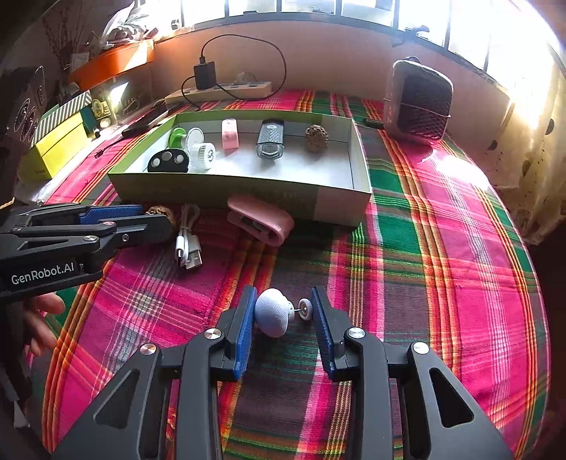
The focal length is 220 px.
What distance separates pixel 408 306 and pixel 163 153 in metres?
0.25

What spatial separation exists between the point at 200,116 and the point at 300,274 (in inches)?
9.84

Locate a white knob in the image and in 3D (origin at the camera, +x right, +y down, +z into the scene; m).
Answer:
(272, 317), at (-0.005, 0.039, 0.101)

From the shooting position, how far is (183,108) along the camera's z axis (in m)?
0.39

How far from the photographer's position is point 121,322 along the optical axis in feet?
0.37

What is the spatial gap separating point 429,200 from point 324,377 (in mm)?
201

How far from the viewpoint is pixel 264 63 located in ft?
1.37

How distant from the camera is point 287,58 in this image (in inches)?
15.80

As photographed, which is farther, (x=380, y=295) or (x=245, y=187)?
(x=245, y=187)

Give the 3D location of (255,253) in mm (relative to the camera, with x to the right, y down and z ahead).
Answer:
(-18, 11, 150)

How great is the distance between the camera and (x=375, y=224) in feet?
0.55

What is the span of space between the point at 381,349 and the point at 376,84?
22.43 inches

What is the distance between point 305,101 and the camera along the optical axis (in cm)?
38.3

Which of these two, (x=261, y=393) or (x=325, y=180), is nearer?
(x=261, y=393)

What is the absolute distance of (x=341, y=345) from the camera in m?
0.07

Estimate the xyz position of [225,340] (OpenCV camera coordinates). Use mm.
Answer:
(-22, 40, 76)

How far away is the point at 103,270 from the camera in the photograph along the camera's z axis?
0.446 ft

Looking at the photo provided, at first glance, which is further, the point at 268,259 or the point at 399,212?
the point at 399,212
